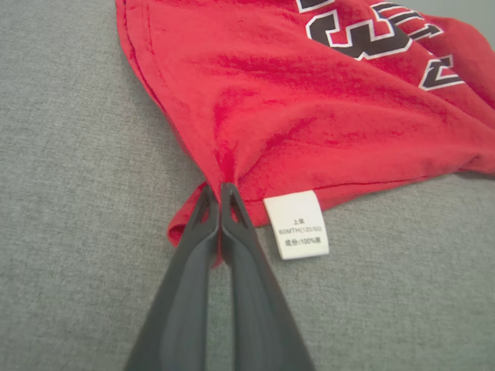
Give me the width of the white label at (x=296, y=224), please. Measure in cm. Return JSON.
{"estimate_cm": 2.4}

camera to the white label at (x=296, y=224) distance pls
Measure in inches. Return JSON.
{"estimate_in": 4.5}

